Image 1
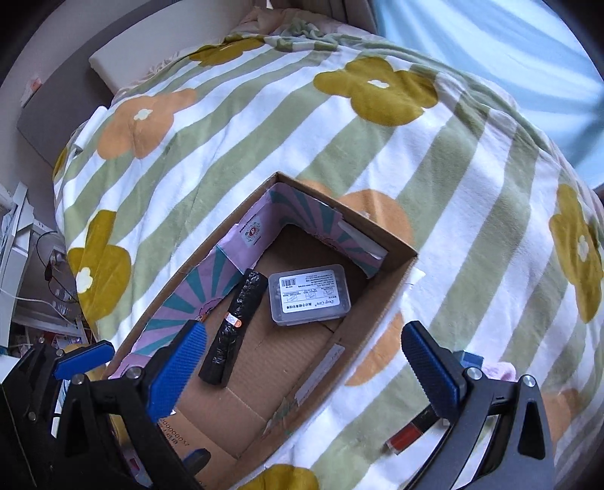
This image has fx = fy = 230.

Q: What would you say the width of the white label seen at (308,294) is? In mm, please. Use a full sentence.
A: From the image, the width of the white label seen at (308,294) is estimated at 40 mm.
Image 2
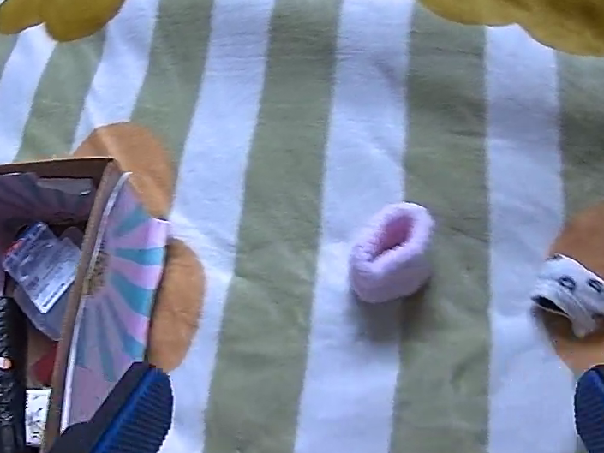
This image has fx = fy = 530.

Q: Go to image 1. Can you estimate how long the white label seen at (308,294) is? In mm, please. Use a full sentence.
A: Taking its longest dimension, the white label seen at (308,294) measures about 62 mm.
